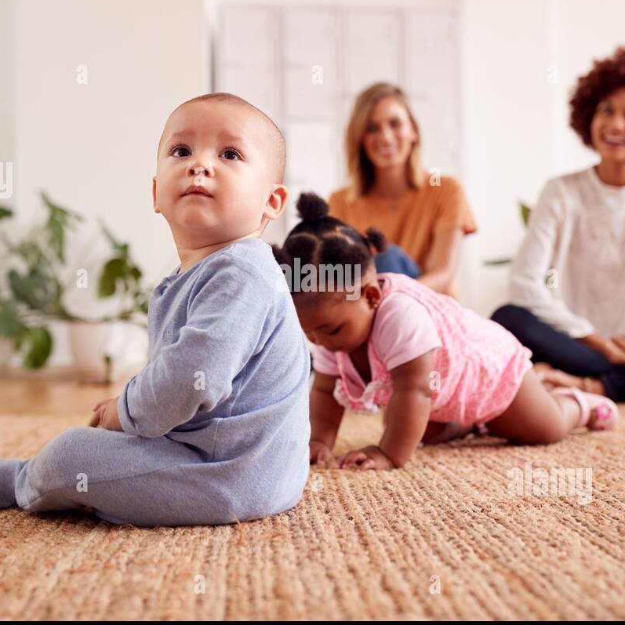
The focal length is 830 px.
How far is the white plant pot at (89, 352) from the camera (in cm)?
339.6
